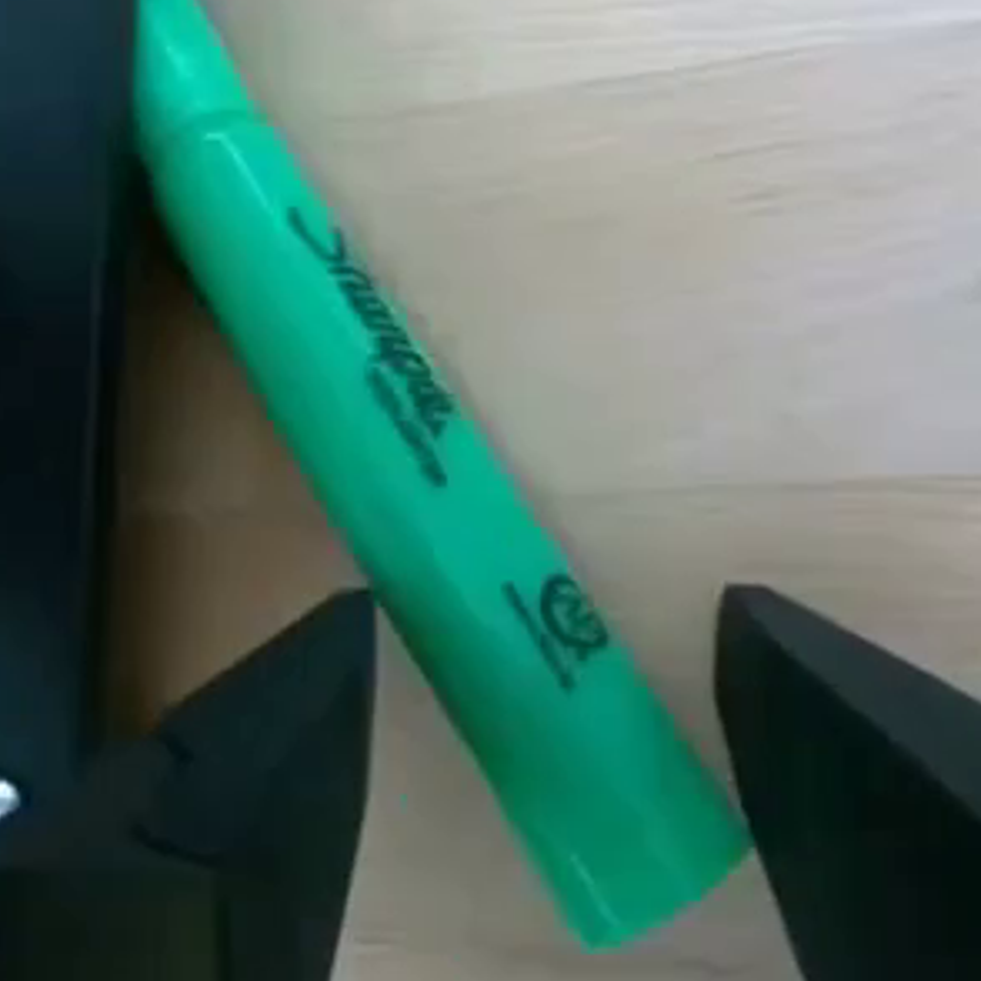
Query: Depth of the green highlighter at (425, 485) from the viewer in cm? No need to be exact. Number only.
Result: 11
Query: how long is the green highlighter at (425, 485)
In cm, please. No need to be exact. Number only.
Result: 10
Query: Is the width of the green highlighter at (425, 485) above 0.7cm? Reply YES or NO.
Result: YES
